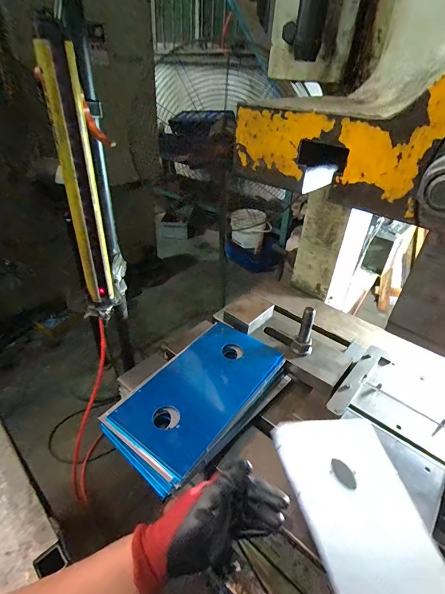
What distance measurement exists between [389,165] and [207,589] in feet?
4.226

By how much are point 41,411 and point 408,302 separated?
1.514 m

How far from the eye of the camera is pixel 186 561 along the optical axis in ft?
1.120

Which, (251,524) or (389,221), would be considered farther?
(389,221)

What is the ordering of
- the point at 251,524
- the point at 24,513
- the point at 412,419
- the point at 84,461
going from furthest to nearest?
the point at 84,461
the point at 24,513
the point at 412,419
the point at 251,524

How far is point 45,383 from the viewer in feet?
4.727

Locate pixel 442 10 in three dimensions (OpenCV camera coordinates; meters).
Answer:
(0.150, -0.195, 0.221)

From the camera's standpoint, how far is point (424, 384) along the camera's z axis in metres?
0.570

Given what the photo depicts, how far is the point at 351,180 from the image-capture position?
0.816 ft

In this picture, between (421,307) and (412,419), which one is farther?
(412,419)

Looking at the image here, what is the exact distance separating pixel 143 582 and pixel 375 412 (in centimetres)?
38.4

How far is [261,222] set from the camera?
2.639 meters

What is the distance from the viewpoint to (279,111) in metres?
0.266

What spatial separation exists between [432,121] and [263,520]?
416mm

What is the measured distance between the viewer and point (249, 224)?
2.675 metres

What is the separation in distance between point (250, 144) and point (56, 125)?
0.898 ft

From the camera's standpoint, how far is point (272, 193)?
2.426m

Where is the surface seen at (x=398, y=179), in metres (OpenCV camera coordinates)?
(0.124, -0.083, 0.228)

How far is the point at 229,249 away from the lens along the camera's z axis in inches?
102.61

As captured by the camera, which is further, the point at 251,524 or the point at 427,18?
the point at 251,524

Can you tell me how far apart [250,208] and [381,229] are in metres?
1.584

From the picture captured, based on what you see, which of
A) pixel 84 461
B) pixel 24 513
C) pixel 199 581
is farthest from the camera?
pixel 84 461

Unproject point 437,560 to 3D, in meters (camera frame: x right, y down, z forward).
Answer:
(0.227, 0.278, 0.342)
